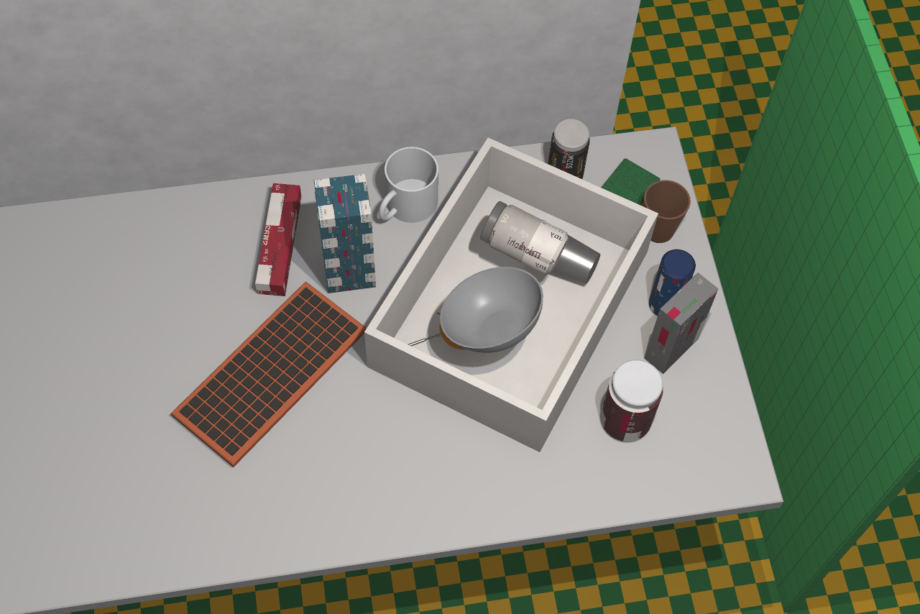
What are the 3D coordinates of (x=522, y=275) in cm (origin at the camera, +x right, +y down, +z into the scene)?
(9.4, -4.8, 203.0)

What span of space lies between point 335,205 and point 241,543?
511 mm

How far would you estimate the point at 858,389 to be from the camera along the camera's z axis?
2085 mm

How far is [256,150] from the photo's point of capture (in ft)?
8.916

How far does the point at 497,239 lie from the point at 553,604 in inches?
34.43

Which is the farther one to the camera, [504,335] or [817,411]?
[817,411]

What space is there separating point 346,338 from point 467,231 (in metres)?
0.281

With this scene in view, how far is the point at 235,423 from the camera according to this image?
2.028m

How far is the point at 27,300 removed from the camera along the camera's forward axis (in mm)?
2138

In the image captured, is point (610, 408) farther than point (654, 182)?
No

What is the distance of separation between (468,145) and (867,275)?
3.465ft

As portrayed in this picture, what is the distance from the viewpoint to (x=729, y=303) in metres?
2.702

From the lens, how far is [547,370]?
209.7 cm

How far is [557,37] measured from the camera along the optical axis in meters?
2.553

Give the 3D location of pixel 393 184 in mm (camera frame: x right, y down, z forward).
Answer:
(-106, -196, 2146)

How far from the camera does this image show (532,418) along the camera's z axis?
1.946 metres
